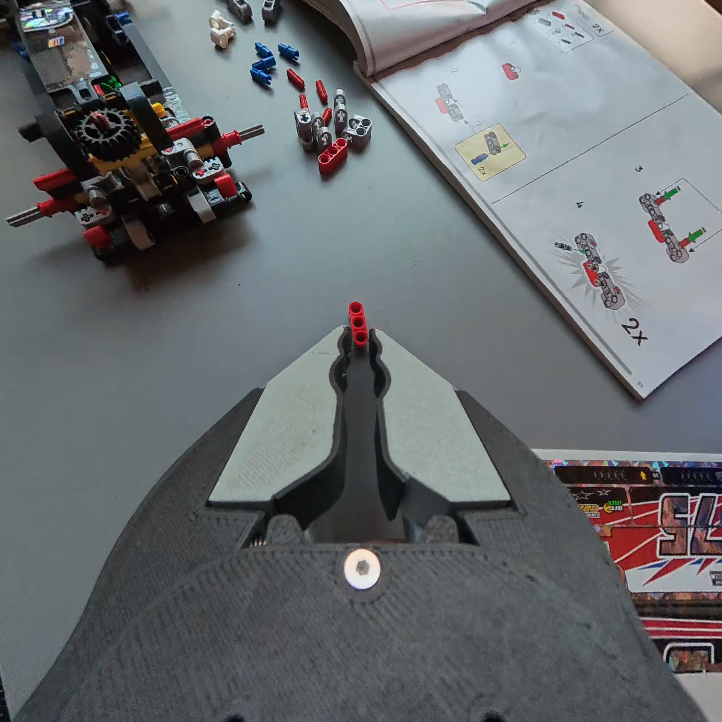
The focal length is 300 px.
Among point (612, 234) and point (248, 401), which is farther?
point (612, 234)

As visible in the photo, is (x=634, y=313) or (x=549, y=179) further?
(x=549, y=179)

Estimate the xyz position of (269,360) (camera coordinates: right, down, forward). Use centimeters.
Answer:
(-4.6, 0.0, 15.3)

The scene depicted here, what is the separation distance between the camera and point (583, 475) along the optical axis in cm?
14.6

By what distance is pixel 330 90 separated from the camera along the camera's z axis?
203 millimetres

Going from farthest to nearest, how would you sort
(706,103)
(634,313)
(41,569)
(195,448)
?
(706,103)
(634,313)
(41,569)
(195,448)

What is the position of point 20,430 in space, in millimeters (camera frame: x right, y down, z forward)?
(-156, 32, 139)

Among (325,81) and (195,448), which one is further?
(325,81)

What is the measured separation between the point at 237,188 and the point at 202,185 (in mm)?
19

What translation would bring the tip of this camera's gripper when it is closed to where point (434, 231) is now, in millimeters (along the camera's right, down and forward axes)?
(44, -62, 25)

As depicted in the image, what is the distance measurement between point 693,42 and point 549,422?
0.329 m

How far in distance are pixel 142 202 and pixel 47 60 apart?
5.6cm

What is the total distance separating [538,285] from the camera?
0.562 feet

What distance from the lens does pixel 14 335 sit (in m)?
0.150

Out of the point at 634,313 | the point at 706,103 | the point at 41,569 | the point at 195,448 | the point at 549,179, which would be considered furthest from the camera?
the point at 706,103

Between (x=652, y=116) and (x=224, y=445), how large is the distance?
1.060ft

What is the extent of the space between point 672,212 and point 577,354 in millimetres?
117

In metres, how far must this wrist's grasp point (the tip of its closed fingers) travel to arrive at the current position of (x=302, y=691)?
0.128

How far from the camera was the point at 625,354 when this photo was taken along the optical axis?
6.31 inches

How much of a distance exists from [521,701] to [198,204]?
195mm

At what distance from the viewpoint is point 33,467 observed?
0.442 feet

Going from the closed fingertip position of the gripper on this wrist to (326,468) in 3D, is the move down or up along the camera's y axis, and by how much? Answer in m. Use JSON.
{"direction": "down", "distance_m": 0.039}

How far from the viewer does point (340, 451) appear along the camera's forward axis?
0.076 meters

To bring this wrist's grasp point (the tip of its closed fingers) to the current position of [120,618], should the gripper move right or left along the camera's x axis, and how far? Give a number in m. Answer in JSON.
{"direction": "left", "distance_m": 0.037}

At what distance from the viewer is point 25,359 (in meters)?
0.147

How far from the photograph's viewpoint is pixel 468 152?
0.189 metres

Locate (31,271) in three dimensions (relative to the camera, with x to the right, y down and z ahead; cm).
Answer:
(-17.3, -4.7, 15.9)
